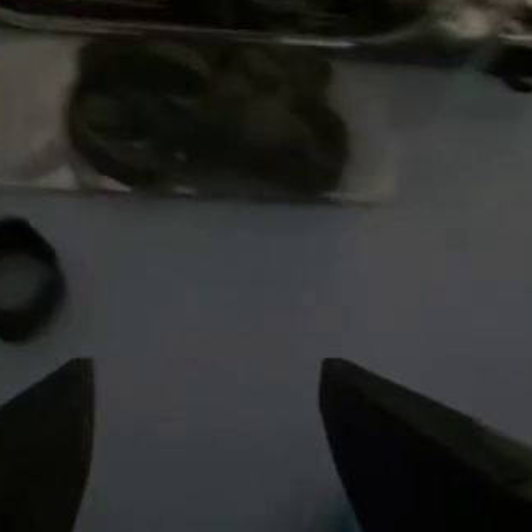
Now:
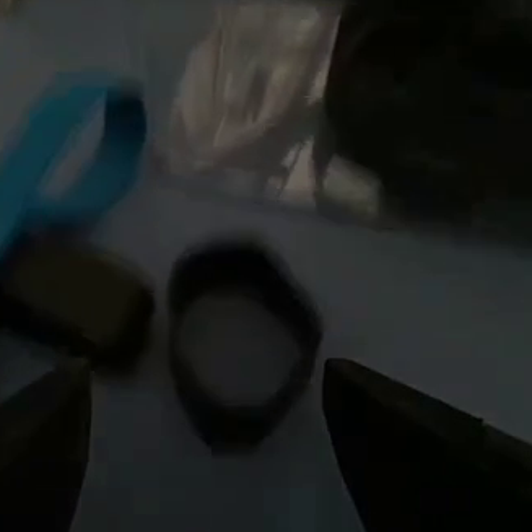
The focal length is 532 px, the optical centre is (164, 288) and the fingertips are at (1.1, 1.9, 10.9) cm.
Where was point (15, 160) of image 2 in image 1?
out of view
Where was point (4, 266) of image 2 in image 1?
out of view
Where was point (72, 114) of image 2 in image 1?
out of view
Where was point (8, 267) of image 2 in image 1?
out of view
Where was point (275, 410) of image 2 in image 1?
[42, 312]
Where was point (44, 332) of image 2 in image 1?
out of view
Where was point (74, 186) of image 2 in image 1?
out of view
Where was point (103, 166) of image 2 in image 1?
out of view
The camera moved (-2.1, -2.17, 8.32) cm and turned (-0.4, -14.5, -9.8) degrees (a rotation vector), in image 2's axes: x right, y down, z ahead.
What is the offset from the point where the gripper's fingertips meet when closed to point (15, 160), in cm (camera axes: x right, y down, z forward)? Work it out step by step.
Same point in image 1: out of view, so can't triangulate
Estimated depth ~ 14.5 cm
Right of the camera = (x - centre x) * depth / focal length = (15 - 164) * 14.5 / 532 = -4.1 cm
Down from the camera = (y - centre y) * depth / focal length = (160 - 288) * 14.5 / 532 = -3.5 cm
From the fingertips = (right, down, depth) - fingertips = (-4.1, -3.5, 14.5) - (1.1, 1.9, 10.9) = (-5.2, -5.4, 3.6) cm
If I closed now, would that point be between the fingertips? no
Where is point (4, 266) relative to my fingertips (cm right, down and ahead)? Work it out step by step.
Same point in image 1: out of view, so can't triangulate
Estimated depth ~ 13.3 cm
Right of the camera = (x - centre x) * depth / focal length = (4 - 164) * 13.3 / 532 = -4.0 cm
Down from the camera = (y - centre y) * depth / focal length = (266 - 288) * 13.3 / 532 = -0.6 cm
From the fingertips = (right, down, depth) - fingertips = (-4.0, -0.6, 13.3) - (1.1, 1.9, 10.9) = (-5.1, -2.5, 2.4) cm
If I closed now, would that point be between the fingertips? no
